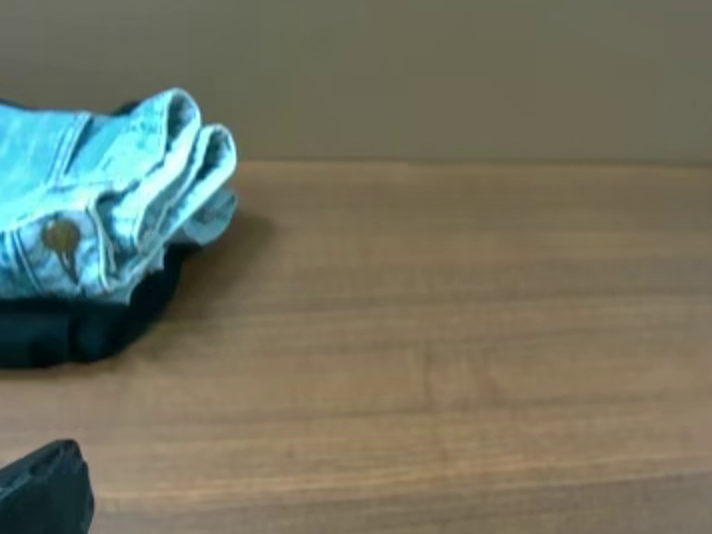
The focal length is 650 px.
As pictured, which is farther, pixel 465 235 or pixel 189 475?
pixel 465 235

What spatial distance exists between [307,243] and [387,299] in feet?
0.296

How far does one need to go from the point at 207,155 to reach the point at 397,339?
19.0 cm

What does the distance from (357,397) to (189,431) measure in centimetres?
8.7

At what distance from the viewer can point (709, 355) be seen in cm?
39.1

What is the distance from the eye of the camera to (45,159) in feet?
1.545

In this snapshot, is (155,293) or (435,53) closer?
(155,293)

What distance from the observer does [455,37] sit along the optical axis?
22.16 inches

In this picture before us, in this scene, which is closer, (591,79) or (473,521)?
(473,521)

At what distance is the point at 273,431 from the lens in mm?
334

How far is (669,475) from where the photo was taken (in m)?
0.313

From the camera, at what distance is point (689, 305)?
0.438 metres

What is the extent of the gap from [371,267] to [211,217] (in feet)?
0.387

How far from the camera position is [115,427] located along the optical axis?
334mm

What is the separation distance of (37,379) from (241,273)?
0.465ft

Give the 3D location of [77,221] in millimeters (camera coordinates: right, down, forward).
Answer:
(-141, -24, 342)

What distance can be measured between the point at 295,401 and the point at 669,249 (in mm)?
332

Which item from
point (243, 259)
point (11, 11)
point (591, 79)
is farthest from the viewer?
point (591, 79)

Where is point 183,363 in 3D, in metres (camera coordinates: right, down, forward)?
(-0.096, 0.054, 0.375)

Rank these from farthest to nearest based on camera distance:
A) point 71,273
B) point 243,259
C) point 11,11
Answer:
point 11,11, point 243,259, point 71,273

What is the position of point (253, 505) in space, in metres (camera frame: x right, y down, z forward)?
(-0.045, 0.105, 0.296)

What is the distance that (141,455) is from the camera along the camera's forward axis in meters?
0.319

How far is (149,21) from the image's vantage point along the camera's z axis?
541 millimetres
